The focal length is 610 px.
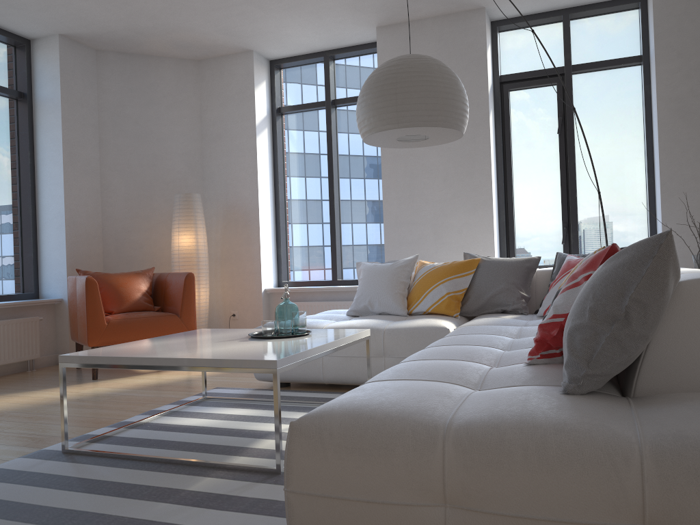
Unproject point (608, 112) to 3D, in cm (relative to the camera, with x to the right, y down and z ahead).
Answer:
(228, -132, 535)

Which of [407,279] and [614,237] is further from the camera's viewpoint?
[614,237]

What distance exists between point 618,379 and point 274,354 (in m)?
1.29

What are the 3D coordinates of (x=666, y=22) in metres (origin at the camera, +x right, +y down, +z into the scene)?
(2.49, -1.88, 4.77)

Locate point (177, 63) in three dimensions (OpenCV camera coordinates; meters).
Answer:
(-1.77, -2.04, 6.23)

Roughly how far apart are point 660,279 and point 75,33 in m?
5.58

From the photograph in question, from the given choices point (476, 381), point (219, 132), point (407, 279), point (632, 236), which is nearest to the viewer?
point (476, 381)

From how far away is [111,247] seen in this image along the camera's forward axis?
5.94 meters

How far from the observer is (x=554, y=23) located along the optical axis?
5502mm

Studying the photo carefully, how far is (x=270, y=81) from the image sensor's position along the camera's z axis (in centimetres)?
640

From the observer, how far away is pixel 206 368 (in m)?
2.42

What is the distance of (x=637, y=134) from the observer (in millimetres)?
5270

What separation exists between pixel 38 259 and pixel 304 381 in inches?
126

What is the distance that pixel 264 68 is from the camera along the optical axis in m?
6.29

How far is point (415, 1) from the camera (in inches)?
201

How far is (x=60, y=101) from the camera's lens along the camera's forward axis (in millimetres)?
5492

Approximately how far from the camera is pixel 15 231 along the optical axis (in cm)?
553

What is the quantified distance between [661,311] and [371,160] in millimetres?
4750

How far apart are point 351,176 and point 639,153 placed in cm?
268

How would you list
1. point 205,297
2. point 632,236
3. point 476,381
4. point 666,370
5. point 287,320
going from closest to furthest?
point 666,370
point 476,381
point 287,320
point 632,236
point 205,297

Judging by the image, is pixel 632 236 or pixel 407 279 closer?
pixel 407 279

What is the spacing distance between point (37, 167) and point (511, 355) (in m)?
4.94

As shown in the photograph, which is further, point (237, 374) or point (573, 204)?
point (573, 204)
